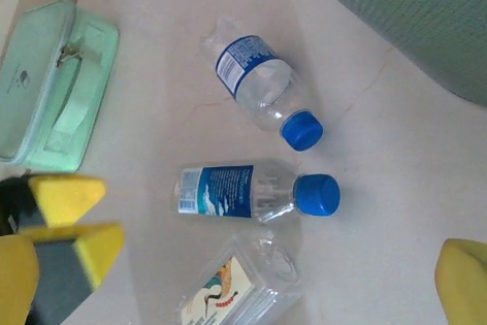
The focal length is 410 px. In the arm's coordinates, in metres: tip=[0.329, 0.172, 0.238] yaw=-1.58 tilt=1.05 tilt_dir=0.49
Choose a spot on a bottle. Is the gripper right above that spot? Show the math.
Bottle: pixel (261, 82)
Spot straight below the gripper: (466, 275)
Error right in the image ≈ -0.114 m
Error up in the image ≈ 0.151 m
Image right, in the arm's axes = (cos(yaw), sin(yaw)) = (cos(-1.58), sin(-1.58)) = (-0.009, -1.000)
Image up, in the arm's axes = (-sin(yaw), cos(yaw)) = (1.000, -0.009)
Move = error right × image right + error up × image up = -0.114 × (-0.009, -1.000) + 0.151 × (1.000, -0.009) = (0.152, 0.113) m
Goal = tip + move = (0.329, 0.172) + (0.152, 0.113) = (0.481, 0.285) m
Distance to move = √(0.152² + 0.113²) = 0.189 m
Lined up (within 0.02 m)? 0.189 ≥ 0.02, so no
